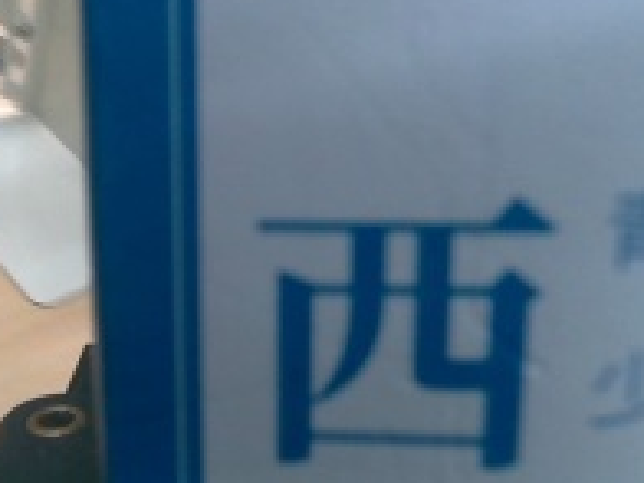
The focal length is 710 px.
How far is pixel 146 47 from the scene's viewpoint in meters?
0.046

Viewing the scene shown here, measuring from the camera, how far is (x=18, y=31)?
1.249 ft

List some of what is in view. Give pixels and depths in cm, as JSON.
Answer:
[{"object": "blue book", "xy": [487, 267], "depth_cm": 4.8}]

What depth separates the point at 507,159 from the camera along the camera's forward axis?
0.047 m

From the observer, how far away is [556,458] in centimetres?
5.0

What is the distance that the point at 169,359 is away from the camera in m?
0.049

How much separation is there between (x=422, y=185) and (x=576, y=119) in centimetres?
1.0

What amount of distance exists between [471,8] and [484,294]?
18 millimetres

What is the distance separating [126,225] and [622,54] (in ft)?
0.110

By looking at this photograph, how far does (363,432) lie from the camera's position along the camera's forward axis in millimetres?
50

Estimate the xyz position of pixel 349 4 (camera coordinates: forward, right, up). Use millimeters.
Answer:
(46, 2, 15)

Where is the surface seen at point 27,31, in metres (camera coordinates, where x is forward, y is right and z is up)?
(0.384, -0.165, 0.119)

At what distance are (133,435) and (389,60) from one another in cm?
3.2

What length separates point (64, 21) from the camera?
377mm

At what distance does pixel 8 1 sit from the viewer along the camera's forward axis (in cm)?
36.2

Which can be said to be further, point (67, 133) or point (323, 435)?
point (67, 133)
